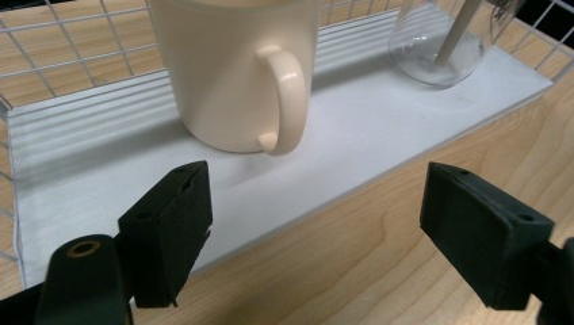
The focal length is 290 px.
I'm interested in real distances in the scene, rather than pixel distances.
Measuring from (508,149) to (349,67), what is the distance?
0.458 ft

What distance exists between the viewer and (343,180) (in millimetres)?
179

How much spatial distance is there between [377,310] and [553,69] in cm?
31.6

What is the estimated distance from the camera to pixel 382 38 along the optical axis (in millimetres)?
269

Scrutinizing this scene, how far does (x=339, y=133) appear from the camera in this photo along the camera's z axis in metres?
0.200

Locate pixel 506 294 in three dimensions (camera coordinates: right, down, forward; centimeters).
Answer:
(5.1, 3.1, 6.8)

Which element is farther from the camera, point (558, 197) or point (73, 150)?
point (558, 197)

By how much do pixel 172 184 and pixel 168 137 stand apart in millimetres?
117

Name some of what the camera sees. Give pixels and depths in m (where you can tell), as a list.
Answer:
- cream mug (230, 75): 0.129 m
- clear glass (444, 41)

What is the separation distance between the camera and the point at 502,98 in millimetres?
237

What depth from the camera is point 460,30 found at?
19.3 cm

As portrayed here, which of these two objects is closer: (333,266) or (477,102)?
(333,266)

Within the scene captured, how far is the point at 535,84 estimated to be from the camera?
25.2 cm

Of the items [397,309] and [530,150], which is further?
[530,150]

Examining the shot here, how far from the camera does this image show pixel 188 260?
79mm

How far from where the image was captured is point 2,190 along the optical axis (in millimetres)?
173

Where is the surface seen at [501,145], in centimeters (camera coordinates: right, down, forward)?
(16.9, -1.4, 22.9)

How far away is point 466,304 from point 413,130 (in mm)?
111
